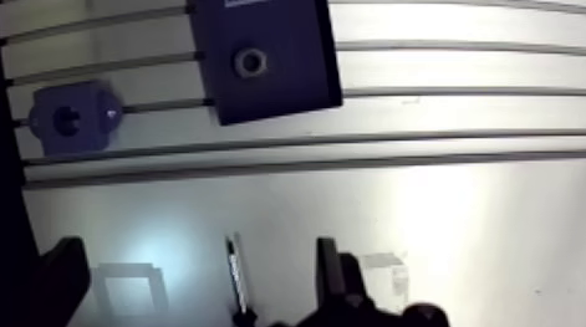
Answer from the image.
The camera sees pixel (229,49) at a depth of 47 cm.
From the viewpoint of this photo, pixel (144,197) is 52 cm away.
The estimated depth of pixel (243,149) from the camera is 52 cm.
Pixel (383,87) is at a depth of 50 cm.
